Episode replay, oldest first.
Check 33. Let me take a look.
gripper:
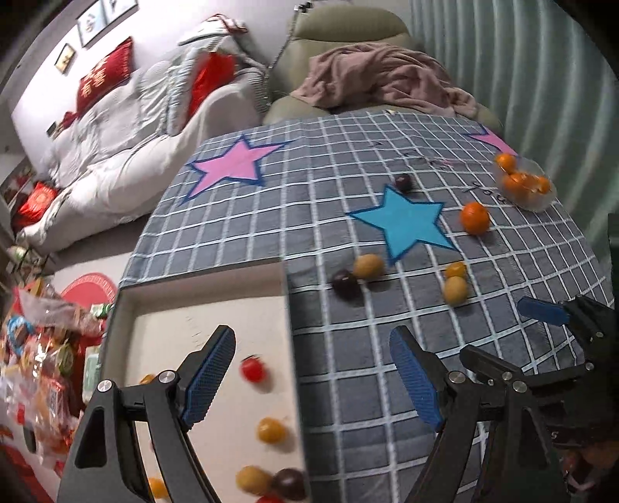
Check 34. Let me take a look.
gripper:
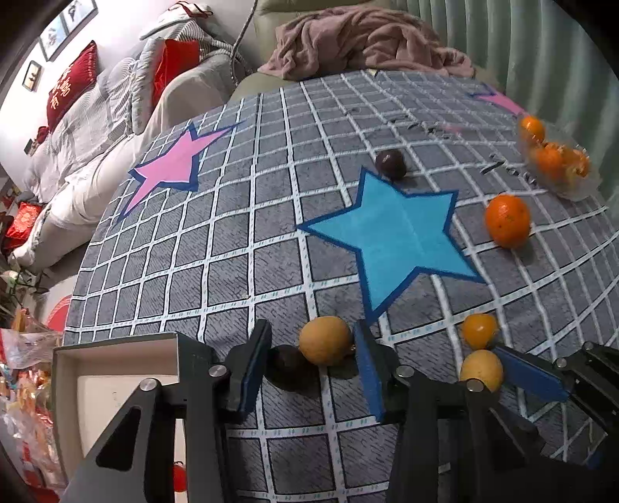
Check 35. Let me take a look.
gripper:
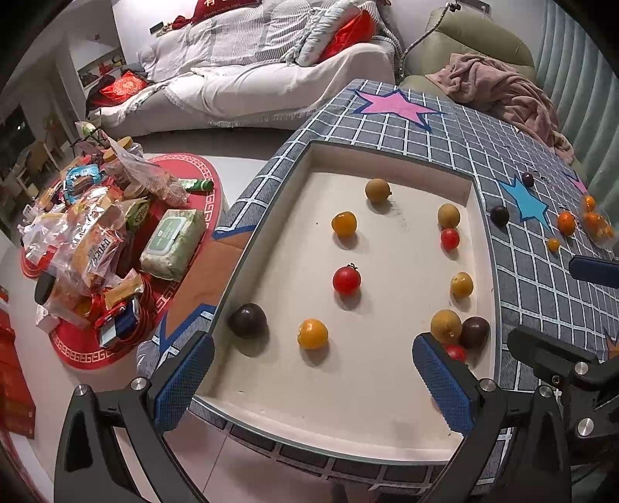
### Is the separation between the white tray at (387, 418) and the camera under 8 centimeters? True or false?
false

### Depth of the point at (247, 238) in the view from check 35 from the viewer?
22.5 centimeters

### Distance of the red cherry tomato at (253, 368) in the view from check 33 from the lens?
16.9 centimeters

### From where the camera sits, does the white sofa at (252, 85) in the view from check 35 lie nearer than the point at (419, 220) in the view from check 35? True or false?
false

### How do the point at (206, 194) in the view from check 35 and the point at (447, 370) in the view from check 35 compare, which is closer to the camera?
the point at (447, 370) in the view from check 35

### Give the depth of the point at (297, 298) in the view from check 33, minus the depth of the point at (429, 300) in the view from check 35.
3.6 centimeters

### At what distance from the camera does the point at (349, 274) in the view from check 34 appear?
14.8 centimeters

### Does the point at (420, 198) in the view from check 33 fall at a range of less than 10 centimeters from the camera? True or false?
false

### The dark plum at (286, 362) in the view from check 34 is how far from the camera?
11.2 centimeters

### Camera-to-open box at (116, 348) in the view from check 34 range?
12.2 centimeters

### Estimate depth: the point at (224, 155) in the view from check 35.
122.7 centimeters

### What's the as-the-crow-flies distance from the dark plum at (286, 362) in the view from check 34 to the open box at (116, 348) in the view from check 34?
13.0 centimeters

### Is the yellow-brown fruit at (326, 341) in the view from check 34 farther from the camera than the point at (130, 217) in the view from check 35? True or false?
false

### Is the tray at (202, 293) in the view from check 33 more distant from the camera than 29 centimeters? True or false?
false

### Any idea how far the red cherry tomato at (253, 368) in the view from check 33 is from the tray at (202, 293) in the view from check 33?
10.2 centimeters

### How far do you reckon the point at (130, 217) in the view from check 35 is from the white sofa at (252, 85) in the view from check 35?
92.3 centimeters

